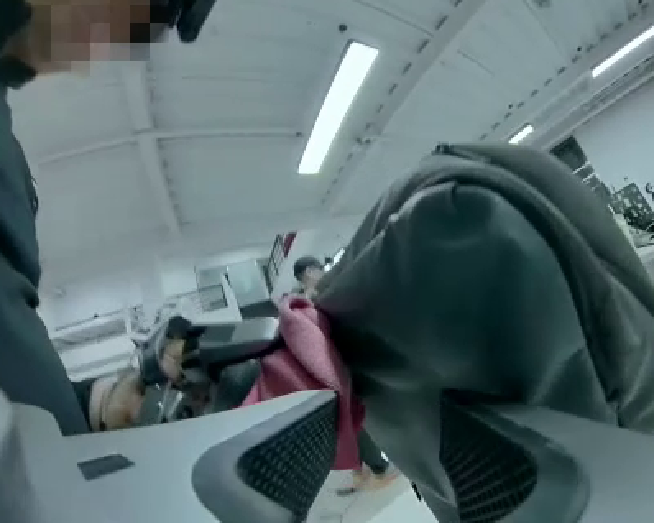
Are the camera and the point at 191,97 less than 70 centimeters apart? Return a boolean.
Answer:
False
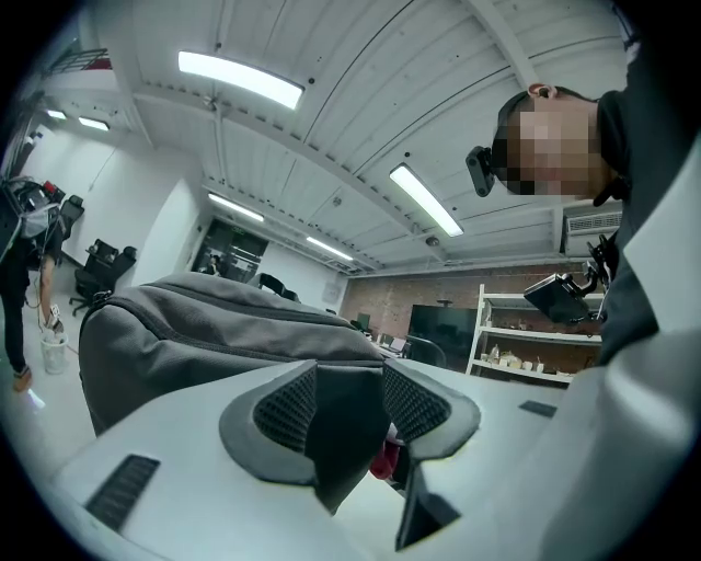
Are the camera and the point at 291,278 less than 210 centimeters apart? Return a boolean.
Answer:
False
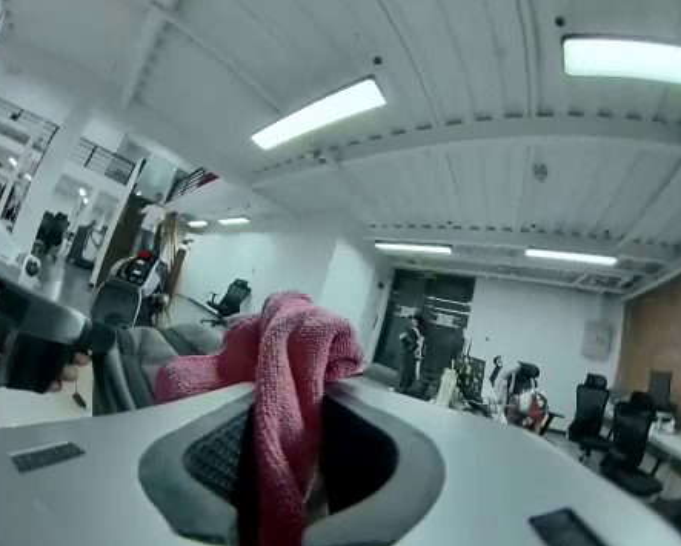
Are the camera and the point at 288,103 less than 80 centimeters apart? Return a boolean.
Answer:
False
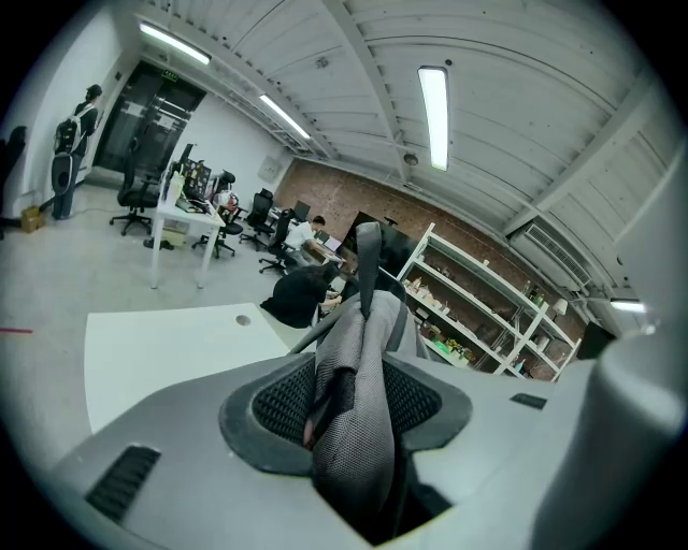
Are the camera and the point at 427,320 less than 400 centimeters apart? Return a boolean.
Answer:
True
